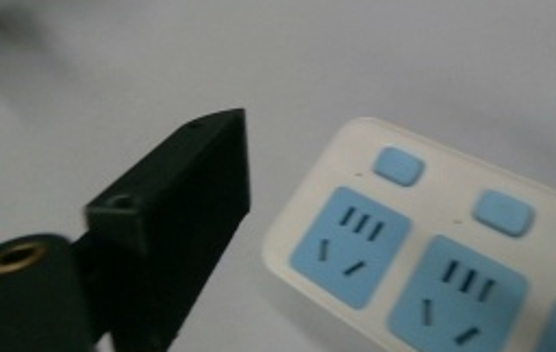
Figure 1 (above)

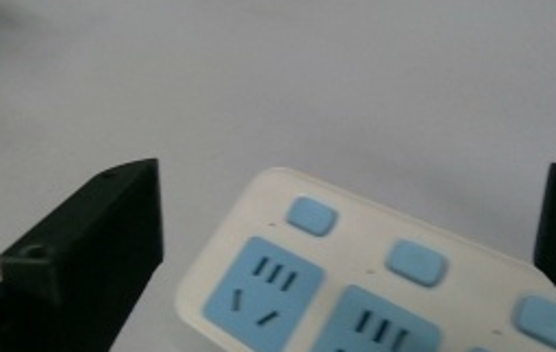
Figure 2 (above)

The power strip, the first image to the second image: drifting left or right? left
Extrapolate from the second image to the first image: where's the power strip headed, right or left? right
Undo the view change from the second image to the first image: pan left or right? right
